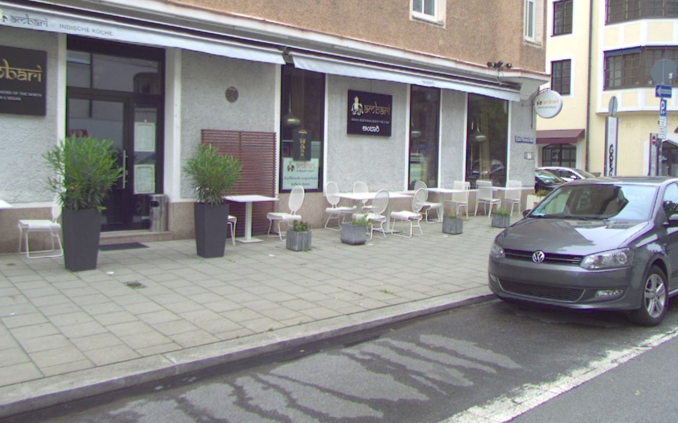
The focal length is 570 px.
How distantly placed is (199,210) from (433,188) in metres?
6.88

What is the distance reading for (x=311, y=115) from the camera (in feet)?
39.0

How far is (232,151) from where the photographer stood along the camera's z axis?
983 centimetres

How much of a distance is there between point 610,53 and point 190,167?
27005 millimetres

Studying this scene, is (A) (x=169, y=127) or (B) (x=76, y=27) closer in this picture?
(B) (x=76, y=27)

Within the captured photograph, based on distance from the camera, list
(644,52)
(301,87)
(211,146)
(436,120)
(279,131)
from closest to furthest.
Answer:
1. (211,146)
2. (301,87)
3. (279,131)
4. (436,120)
5. (644,52)

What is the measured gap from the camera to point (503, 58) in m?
15.5

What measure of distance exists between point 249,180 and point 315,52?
110 inches

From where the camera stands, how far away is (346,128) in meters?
12.0

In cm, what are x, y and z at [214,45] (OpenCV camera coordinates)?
(-211, -271, 933)

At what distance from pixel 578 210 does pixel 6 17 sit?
26.5 feet

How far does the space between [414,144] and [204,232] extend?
25.5 ft

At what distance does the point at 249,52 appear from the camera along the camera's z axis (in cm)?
979

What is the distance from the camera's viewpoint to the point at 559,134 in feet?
101

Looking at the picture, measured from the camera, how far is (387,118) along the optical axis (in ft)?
41.9

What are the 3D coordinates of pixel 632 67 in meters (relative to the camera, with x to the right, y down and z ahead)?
(14.36, -6.84, 28.67)

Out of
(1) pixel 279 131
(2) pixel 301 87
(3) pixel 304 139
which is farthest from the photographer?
(1) pixel 279 131

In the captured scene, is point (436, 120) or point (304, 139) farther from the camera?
point (436, 120)

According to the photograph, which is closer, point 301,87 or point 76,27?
point 76,27

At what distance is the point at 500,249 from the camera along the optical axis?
6470mm

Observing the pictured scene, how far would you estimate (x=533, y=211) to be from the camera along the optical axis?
7194 millimetres

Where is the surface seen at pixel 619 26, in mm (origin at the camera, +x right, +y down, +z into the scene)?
(13753, -8801, 28460)

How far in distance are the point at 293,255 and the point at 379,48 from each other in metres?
5.71
